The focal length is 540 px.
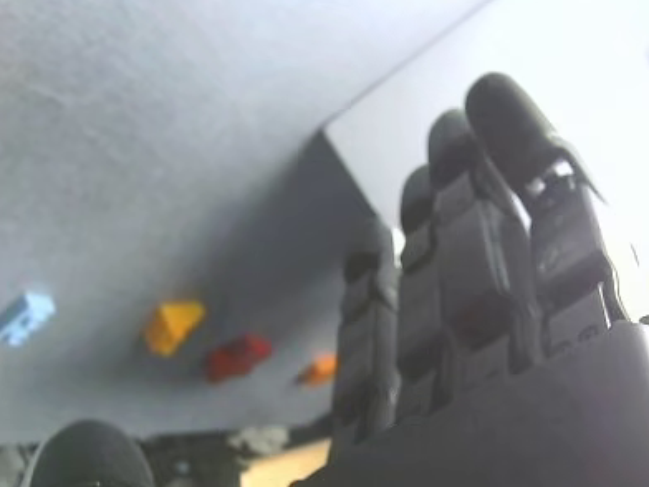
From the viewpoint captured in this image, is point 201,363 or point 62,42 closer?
point 62,42

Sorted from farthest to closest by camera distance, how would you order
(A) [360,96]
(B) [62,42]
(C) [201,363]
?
(C) [201,363], (A) [360,96], (B) [62,42]

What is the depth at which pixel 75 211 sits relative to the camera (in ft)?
0.90

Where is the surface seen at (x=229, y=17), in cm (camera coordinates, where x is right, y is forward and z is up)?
(-3.6, 23.2, 8.7)

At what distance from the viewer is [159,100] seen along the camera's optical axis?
0.25 m

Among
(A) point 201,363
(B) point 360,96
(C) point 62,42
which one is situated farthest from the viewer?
(A) point 201,363

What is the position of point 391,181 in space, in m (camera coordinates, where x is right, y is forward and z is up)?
(0.034, 0.278, 0.031)

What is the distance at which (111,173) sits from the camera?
0.876 ft

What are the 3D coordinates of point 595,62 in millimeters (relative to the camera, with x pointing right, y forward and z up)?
(128, 258, 85)

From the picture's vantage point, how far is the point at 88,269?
312mm

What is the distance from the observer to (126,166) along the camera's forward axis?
10.51 inches

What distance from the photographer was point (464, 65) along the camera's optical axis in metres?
0.28

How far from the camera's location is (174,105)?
0.25 meters

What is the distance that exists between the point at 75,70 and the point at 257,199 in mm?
128

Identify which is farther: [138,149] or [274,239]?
[274,239]

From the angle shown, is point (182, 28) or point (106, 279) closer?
point (182, 28)

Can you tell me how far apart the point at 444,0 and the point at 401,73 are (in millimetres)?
39

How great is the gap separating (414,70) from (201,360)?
309 mm

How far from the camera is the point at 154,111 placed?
250 millimetres

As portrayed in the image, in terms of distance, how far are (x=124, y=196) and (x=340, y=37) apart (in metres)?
0.13

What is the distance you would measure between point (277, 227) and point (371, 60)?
0.413ft

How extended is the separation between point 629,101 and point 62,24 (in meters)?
0.23

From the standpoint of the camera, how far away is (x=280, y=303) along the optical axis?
46.3 cm
